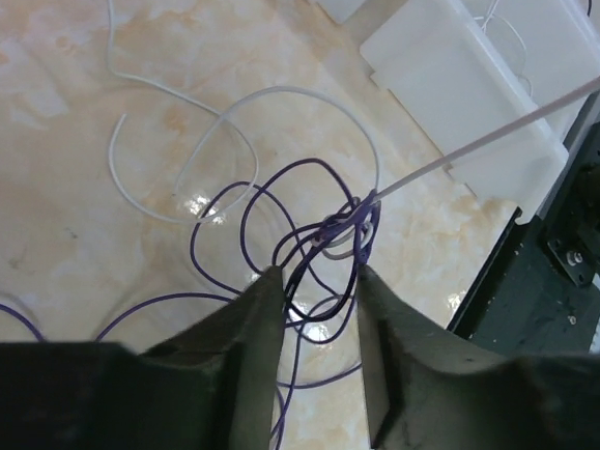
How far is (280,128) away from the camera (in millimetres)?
239

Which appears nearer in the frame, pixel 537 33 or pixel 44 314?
pixel 44 314

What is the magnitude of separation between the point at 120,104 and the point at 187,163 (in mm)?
41

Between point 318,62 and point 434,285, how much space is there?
0.167m

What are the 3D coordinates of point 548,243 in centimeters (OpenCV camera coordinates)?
(20.9, 1.5, 32.9)

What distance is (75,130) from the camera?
18.7 centimetres

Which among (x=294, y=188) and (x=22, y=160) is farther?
(x=294, y=188)

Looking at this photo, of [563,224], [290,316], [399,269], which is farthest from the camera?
[563,224]

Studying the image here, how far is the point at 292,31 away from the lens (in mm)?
256

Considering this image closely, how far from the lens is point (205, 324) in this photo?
9.4 cm

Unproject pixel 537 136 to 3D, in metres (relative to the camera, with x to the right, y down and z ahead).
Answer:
(0.141, -0.053, 0.233)

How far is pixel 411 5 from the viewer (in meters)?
0.227

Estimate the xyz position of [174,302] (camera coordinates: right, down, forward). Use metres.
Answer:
(-0.059, 0.036, 0.193)

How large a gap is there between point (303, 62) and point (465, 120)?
0.370 ft

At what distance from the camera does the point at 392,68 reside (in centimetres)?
26.8

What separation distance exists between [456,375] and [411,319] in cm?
5.4

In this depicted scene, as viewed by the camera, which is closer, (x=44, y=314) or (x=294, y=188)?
(x=44, y=314)

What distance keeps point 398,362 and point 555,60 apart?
1.070 ft

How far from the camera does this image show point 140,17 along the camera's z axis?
211mm

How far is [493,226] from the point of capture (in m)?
0.314

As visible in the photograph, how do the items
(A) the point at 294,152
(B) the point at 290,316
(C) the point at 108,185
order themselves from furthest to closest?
(A) the point at 294,152, (B) the point at 290,316, (C) the point at 108,185

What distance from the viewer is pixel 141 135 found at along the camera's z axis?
20.0 centimetres

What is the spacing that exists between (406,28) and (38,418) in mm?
262
